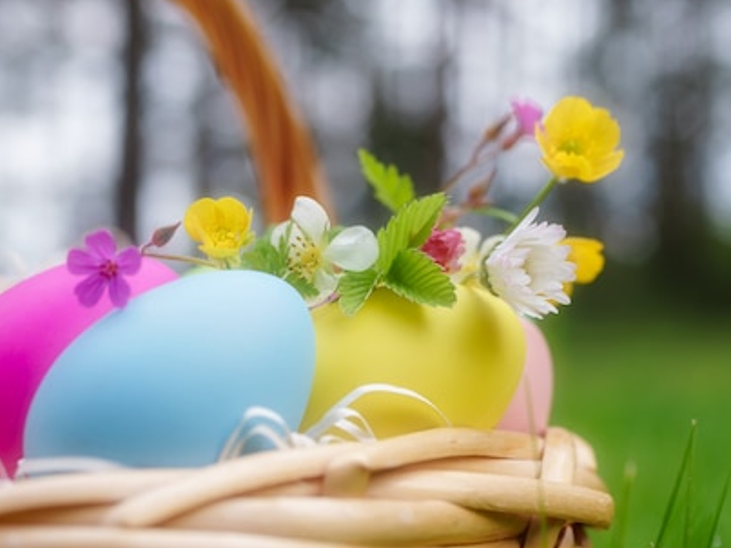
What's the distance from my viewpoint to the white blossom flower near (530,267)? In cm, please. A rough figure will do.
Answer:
35
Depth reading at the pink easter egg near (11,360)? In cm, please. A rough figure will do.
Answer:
34
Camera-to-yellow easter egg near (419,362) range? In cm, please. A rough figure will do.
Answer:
34
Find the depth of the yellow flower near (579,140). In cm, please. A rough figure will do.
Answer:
35
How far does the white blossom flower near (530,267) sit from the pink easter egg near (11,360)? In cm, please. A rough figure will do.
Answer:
11
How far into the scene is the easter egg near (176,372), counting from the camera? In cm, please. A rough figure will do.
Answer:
32
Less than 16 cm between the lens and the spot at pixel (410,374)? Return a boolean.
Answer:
False
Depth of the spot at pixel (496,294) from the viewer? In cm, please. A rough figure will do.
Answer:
35
